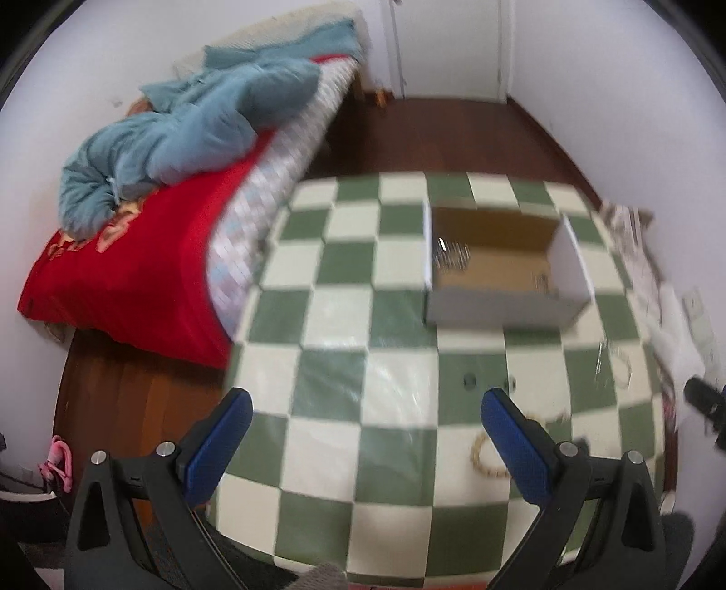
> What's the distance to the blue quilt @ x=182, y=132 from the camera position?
396 millimetres.
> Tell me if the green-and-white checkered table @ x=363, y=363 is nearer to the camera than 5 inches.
Nope.
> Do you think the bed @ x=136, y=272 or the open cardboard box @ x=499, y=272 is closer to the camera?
The open cardboard box.
